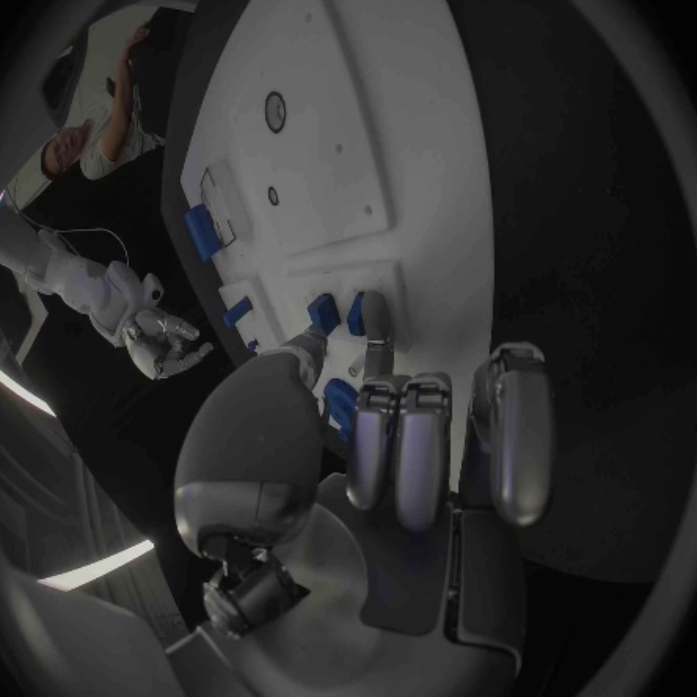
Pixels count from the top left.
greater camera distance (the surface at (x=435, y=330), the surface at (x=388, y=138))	surface at (x=435, y=330)
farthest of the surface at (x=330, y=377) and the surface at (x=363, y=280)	surface at (x=330, y=377)
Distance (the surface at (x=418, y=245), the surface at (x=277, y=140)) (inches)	4
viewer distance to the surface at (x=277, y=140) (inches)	4
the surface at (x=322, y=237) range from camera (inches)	5
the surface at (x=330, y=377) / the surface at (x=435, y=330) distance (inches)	5
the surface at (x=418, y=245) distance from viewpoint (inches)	4
